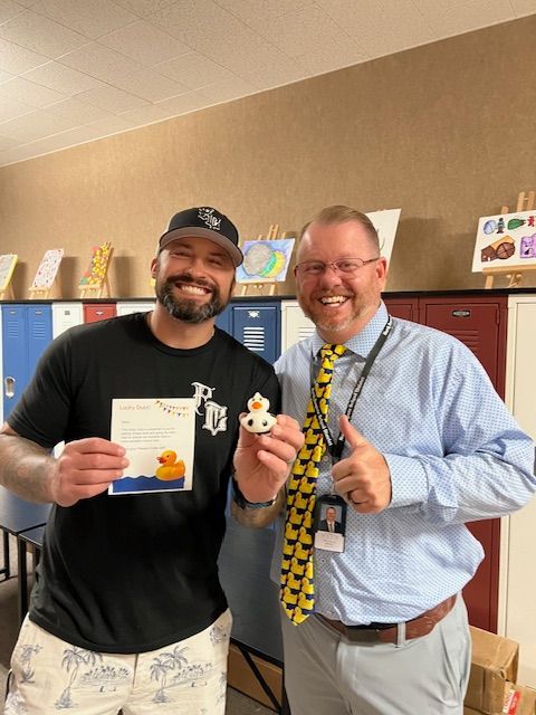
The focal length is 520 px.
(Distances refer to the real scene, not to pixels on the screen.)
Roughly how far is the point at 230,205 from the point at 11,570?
3309 mm

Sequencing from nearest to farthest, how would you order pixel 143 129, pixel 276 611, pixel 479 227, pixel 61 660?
pixel 61 660
pixel 276 611
pixel 479 227
pixel 143 129

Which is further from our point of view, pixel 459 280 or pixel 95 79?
pixel 95 79

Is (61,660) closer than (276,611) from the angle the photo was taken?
Yes

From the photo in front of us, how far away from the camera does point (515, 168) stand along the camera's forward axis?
3.01 m

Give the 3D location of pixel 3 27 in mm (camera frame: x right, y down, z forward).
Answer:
(-1614, -2017, 3188)

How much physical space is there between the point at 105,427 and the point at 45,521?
6.05ft

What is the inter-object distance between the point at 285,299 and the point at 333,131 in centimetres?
141

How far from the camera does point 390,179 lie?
3.47 meters

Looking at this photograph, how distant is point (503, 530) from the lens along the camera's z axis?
8.19 ft

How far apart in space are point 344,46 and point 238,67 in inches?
30.0

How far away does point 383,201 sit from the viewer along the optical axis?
3.50 metres

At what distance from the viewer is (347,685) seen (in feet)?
4.21

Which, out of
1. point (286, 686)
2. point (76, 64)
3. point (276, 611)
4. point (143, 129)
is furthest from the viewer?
point (143, 129)

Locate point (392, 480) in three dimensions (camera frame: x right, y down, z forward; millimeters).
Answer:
(280, 277, 1171)

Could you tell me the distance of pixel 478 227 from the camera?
3.05 meters

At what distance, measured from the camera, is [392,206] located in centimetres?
346

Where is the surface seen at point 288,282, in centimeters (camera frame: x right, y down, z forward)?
(16, -58, 400)

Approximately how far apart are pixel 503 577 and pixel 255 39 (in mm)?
3323

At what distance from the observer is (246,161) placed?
4.23 meters

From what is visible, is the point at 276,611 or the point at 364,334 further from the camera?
the point at 276,611

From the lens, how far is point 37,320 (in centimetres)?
492

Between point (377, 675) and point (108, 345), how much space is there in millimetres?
1050
